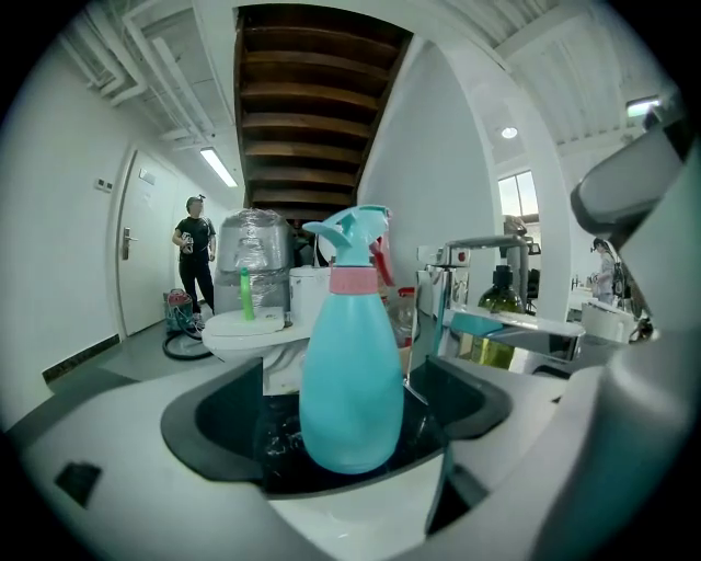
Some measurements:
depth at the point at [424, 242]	0.99 meters
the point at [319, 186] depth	1.74 meters
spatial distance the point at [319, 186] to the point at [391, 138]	0.93 meters
